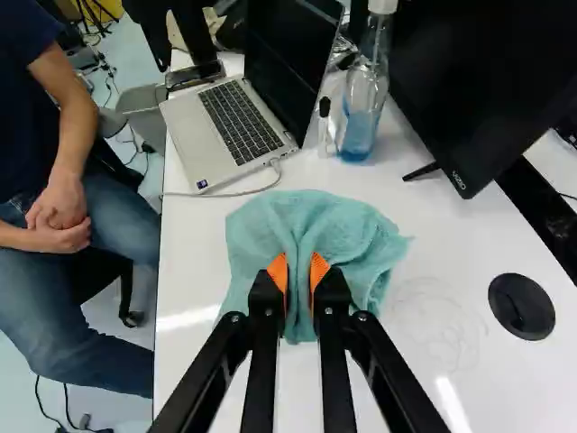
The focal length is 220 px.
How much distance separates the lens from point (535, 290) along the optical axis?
29.1cm

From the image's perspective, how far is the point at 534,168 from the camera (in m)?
0.383

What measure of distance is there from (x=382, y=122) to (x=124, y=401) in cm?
137.4

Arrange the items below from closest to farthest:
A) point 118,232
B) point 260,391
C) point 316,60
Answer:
point 260,391 < point 316,60 < point 118,232

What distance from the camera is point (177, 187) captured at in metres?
0.404

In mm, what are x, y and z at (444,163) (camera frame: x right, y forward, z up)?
(234, 340, 97)

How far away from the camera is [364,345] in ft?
0.376

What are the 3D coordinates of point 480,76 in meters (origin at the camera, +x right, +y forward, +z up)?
(0.221, 0.252, 0.179)

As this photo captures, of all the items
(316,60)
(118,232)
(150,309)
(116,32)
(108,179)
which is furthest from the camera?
(116,32)

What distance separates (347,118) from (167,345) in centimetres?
41.6

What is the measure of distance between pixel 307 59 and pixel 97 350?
34.89 inches

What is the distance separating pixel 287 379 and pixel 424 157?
1.433ft

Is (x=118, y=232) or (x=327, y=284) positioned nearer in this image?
(x=327, y=284)

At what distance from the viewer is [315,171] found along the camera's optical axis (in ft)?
1.347

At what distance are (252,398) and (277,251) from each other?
0.398 feet

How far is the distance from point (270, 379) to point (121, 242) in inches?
25.76

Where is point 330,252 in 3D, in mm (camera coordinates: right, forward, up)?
(30, 191, -24)

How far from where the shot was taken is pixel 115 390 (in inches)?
25.50

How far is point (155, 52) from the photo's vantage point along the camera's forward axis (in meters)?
1.220

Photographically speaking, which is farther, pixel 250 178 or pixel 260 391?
pixel 250 178

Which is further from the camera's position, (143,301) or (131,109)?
(131,109)

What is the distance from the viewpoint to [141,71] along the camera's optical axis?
6.799 feet

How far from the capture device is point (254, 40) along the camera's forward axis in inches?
18.19
